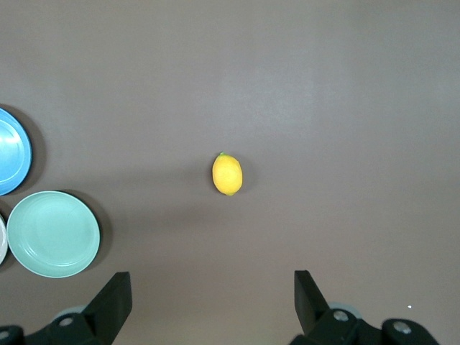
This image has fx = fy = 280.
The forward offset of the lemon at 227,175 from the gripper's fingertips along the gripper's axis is 0.395 m.
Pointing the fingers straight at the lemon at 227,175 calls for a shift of 0.006 m right and 0.012 m up.
